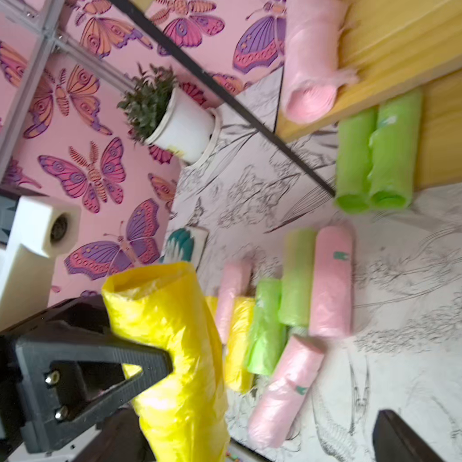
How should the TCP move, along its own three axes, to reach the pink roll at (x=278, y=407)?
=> 0.029 m to the right, 0.248 m down, 0.206 m forward.
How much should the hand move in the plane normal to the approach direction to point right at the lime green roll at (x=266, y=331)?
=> 0.015 m to the right, 0.199 m down.
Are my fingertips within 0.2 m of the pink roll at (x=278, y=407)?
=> No.
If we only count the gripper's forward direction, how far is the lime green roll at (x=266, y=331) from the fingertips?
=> Approximately 0.288 m.
